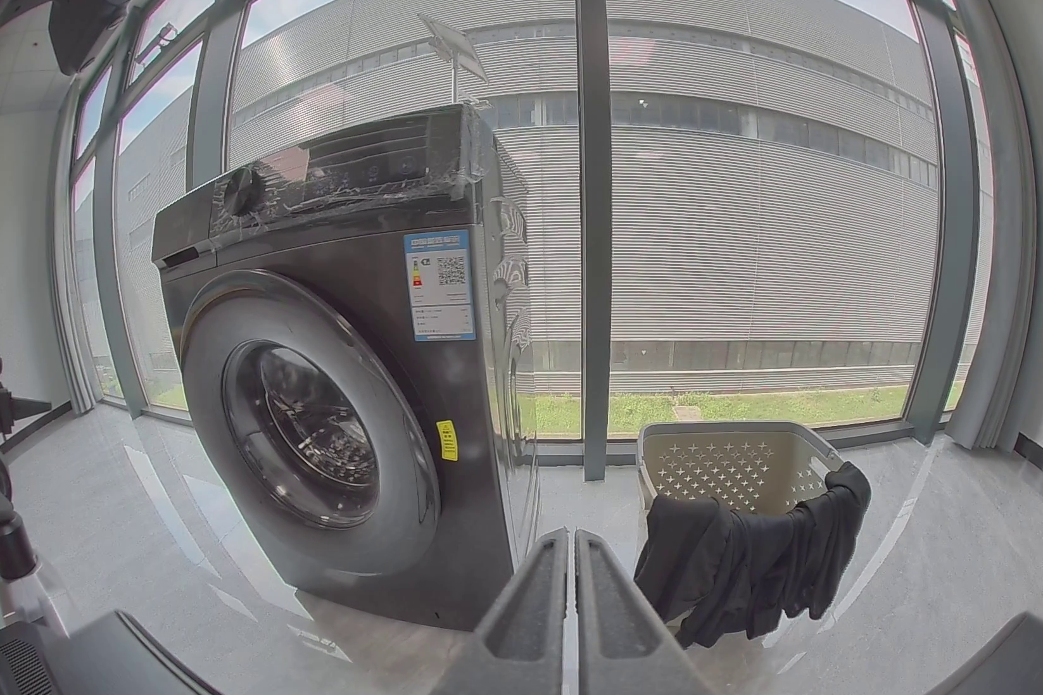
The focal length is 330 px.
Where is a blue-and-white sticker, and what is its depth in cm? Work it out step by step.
Position in the image: (437, 258)
Edge pixels: (435, 231), (443, 340)
Size in the image = √((443 - 435)² + (340 - 231)²) = 109 px
Real size ≈ 10.7 cm
Depth = focal length × real size / size in the image = 330 × 10.7 / 109 = 32.4 cm
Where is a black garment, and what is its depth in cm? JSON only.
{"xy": [741, 569], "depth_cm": 37.9}
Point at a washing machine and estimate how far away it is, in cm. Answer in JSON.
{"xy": [344, 282], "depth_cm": 30.3}
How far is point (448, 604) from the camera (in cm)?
47.8
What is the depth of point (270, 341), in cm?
31.2
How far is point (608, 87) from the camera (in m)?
0.643
